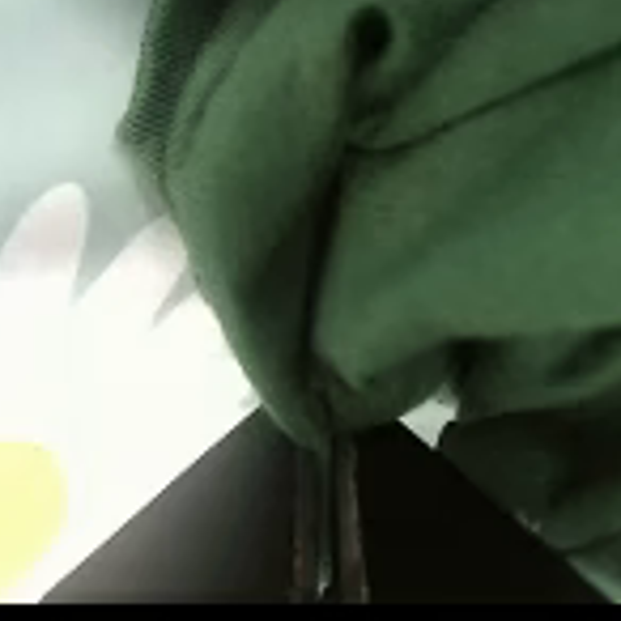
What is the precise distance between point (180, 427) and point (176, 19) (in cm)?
8.3

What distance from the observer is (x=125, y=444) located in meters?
0.18

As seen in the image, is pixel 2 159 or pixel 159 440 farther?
pixel 159 440

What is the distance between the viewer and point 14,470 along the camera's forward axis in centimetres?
16.4

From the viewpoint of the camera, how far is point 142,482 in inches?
7.31

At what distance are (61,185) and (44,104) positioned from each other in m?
0.01

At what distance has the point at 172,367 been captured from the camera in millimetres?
176

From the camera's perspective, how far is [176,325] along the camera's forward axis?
0.561 ft

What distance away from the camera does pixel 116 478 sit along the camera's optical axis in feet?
0.59

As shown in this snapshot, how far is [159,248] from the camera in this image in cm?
16.0

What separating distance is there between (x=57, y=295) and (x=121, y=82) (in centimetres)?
3.3

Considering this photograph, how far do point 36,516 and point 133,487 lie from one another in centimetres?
1.9

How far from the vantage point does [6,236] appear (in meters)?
0.14

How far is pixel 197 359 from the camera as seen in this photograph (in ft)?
0.59

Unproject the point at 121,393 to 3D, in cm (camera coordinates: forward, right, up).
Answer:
(17.1, -3.1, -1.4)

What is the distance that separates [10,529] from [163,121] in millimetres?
78

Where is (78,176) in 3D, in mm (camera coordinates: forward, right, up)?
(144, -33, 19)

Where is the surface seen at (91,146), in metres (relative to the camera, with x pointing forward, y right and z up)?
(0.143, -0.031, 0.023)

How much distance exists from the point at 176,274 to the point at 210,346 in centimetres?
1.9
